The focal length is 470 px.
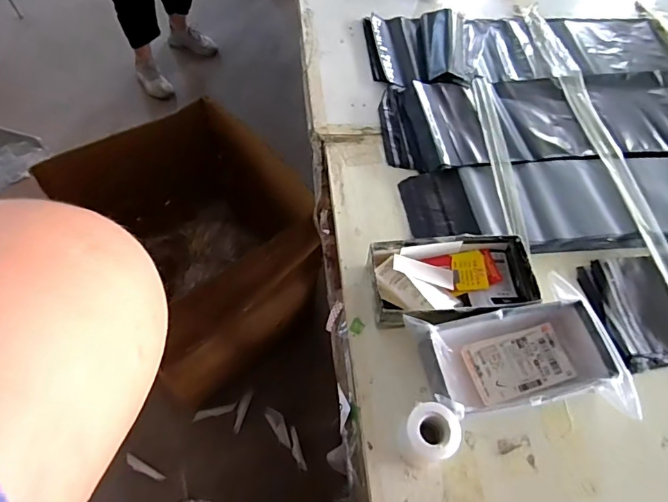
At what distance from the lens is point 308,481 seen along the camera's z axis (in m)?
1.291

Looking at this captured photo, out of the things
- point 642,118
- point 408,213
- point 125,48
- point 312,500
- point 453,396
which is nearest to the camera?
point 453,396

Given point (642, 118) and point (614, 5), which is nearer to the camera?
point (642, 118)

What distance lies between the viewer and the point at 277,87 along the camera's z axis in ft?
6.156

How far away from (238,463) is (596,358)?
1048 mm

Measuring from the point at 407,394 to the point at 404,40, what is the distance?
26.44 inches

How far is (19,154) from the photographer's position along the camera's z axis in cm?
173.3

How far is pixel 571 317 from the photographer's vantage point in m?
0.627

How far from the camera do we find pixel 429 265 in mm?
668

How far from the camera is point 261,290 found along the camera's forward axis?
1.137m

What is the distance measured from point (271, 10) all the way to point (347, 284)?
197.0 cm

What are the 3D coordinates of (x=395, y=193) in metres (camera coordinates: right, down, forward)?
(0.099, -0.093, 0.759)

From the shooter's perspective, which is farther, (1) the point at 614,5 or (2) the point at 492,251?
(1) the point at 614,5

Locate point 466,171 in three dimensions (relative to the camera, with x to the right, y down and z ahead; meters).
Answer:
(0.211, -0.127, 0.753)

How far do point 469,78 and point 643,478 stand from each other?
66.0cm

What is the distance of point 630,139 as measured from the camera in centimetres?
79.3

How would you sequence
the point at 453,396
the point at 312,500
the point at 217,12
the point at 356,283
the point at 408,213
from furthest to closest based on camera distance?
the point at 217,12
the point at 312,500
the point at 408,213
the point at 356,283
the point at 453,396

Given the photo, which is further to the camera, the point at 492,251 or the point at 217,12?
the point at 217,12

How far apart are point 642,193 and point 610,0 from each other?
548 millimetres

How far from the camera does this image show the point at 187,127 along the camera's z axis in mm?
1261

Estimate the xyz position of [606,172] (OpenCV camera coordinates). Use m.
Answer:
(0.445, -0.128, 0.768)

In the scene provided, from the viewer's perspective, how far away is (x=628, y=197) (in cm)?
74.0

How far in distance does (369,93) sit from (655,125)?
0.504 m
